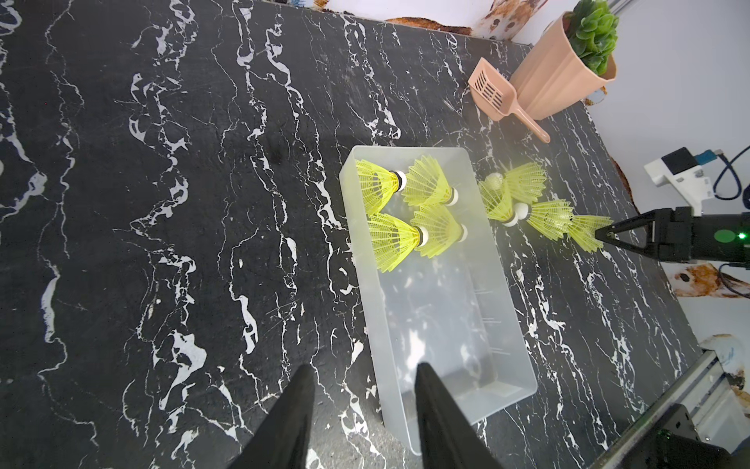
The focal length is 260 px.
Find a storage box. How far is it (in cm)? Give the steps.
Pixel: (438, 316)
Endpoints: (363, 307), (502, 267)
Size in the image = √((502 − 363)² + (307 − 267)²) = 145 px
Actual size ≈ 18.1 cm
Distance from the camera = focal length × actual size / size in the image = 260 × 18.1 / 145 = 32.5 cm
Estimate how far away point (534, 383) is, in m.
0.29
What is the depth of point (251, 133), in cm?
31.3
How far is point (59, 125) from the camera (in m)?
0.25
